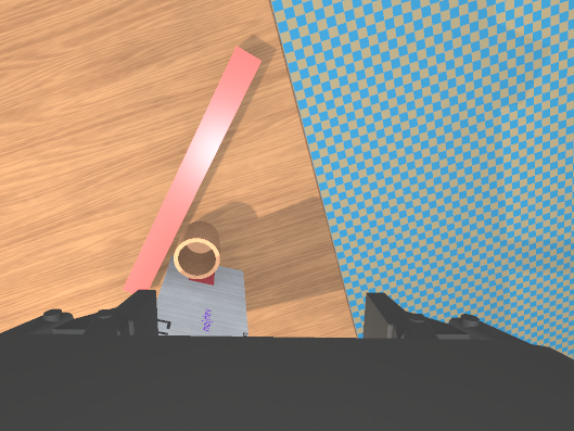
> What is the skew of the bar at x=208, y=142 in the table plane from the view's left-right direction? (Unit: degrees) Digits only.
60
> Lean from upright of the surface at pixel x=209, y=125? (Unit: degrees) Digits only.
90
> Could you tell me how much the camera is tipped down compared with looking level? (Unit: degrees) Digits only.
68
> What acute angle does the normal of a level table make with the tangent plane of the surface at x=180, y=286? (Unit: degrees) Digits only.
0
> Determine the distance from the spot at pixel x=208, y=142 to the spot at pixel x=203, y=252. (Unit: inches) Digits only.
5
